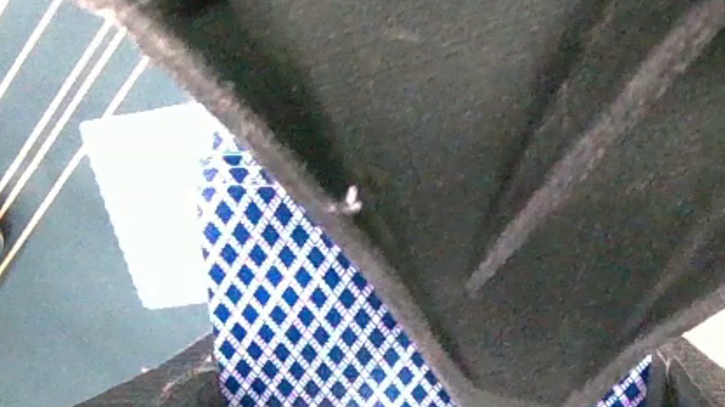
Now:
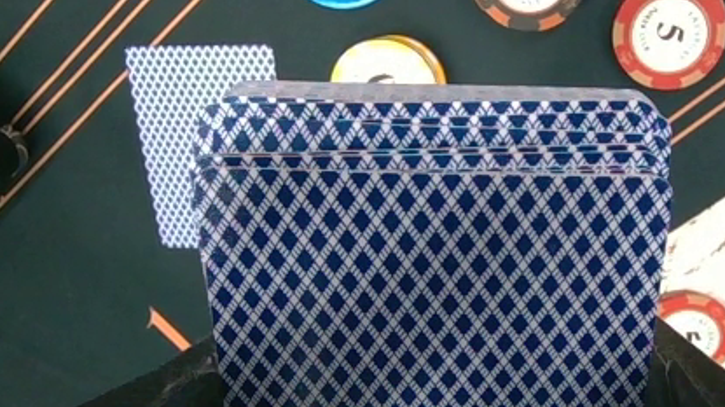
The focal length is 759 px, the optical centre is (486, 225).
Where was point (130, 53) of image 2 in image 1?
[85, 128]
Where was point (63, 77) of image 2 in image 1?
[27, 161]
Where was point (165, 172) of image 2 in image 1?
[134, 240]
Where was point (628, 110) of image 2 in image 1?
moved
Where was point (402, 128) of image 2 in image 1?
moved
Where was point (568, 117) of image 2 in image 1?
moved
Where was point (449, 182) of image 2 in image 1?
moved
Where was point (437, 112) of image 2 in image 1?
moved
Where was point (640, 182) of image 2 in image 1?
moved
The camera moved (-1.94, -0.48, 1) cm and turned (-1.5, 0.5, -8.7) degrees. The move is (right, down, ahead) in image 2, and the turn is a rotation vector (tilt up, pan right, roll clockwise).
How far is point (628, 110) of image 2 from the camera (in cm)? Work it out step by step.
Same point in image 1: it moved, so can't triangulate
Depth by eye ~ 10.1 cm
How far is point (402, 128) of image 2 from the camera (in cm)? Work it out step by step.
Same point in image 1: it moved, so can't triangulate
Depth by eye ~ 10.1 cm
